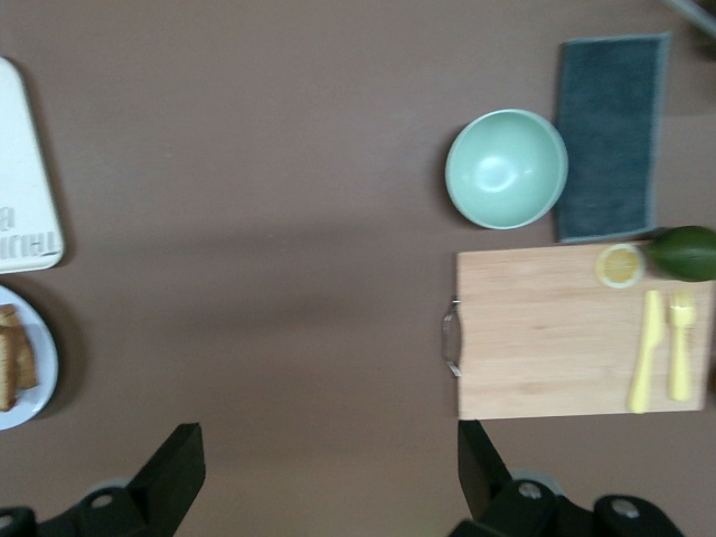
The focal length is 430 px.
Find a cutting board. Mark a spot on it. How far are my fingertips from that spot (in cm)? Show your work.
Where the fingertips would meet: at (332, 427), depth ≈ 16.4 cm
Cutting board: at (553, 336), depth ≈ 57.2 cm
Forward = object depth - fingertip depth = 57.2 - 16.4 = 40.8 cm
Right of the fingertips ≈ 26.6 cm
Down from the fingertips ≈ 2.8 cm
Total distance = sqrt(forward^2 + right^2 + down^2) = sqrt(40.8^2 + 26.6^2 + 2.8^2) = 48.8 cm
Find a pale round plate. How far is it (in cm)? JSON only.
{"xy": [34, 399], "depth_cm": 58.0}
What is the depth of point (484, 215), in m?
0.526
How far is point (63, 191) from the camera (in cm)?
55.8
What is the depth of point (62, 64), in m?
0.527
